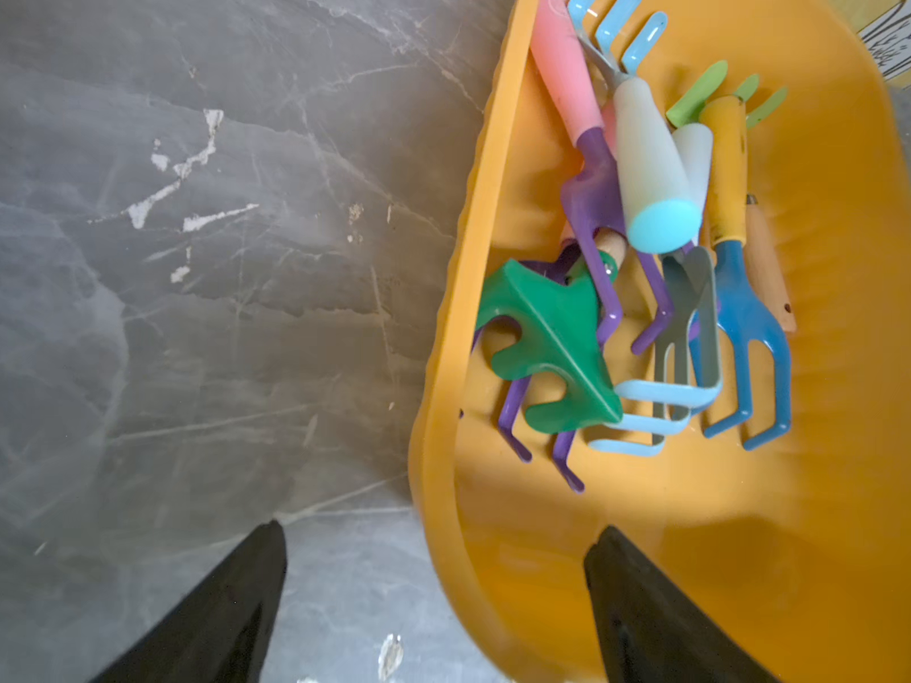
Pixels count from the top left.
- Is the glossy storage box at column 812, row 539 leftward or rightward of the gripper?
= right
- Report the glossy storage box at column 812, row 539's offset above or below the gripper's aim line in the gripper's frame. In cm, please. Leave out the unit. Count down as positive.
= 9.4
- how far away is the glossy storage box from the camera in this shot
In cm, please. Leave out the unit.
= 20.0
